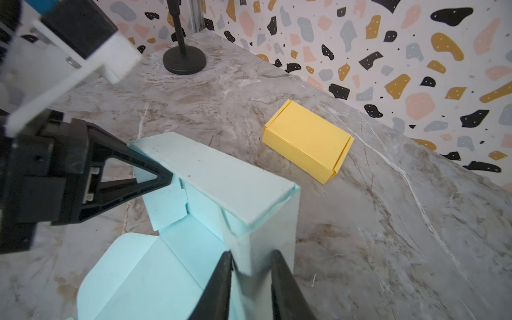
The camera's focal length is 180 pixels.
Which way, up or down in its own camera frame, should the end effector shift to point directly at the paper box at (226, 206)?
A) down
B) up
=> B)
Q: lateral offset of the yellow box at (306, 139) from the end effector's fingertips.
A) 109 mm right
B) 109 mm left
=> A)
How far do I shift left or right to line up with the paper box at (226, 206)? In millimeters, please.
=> 11 mm left
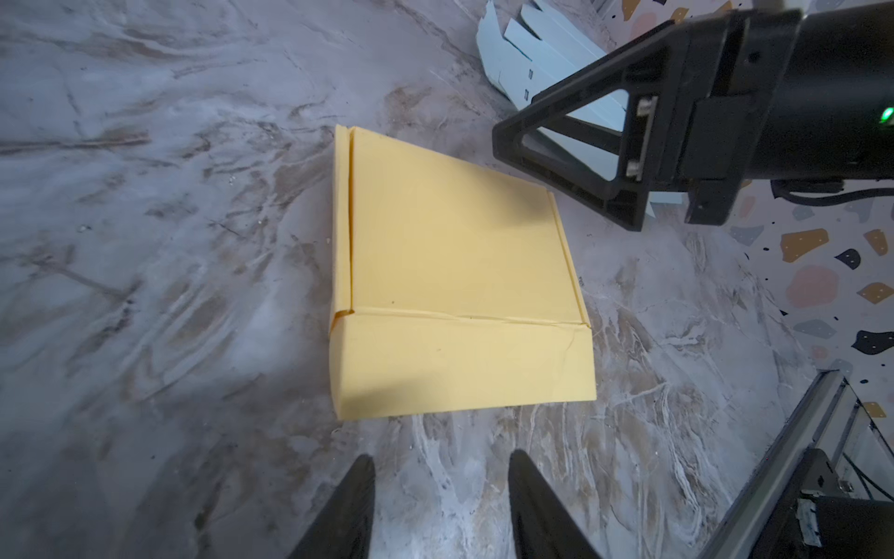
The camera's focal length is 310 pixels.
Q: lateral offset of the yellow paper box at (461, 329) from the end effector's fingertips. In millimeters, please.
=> 11 mm right
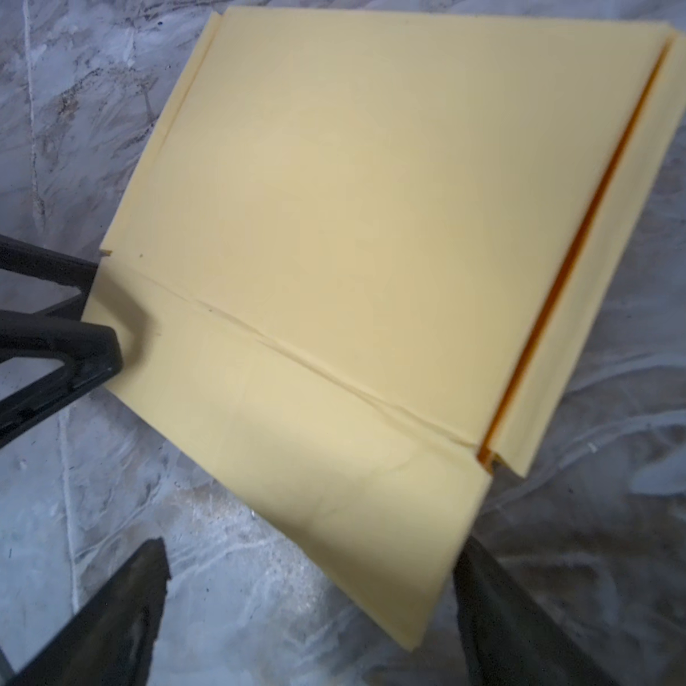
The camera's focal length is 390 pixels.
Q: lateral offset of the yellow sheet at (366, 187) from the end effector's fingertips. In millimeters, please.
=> 18 mm right
